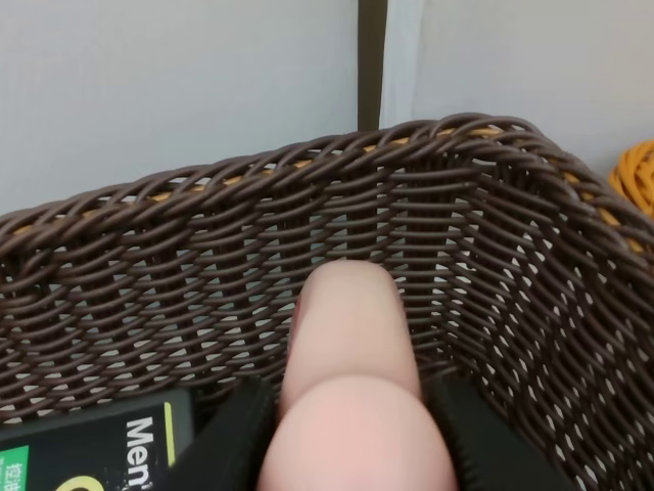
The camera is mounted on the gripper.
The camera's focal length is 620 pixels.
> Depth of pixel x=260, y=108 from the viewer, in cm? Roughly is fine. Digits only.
37
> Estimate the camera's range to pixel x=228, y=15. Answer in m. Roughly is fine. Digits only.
0.34
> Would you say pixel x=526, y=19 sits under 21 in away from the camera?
Yes.
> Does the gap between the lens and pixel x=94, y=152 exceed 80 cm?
No.
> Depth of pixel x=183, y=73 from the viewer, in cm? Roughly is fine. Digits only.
35
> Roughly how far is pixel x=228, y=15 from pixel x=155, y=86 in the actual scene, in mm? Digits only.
58
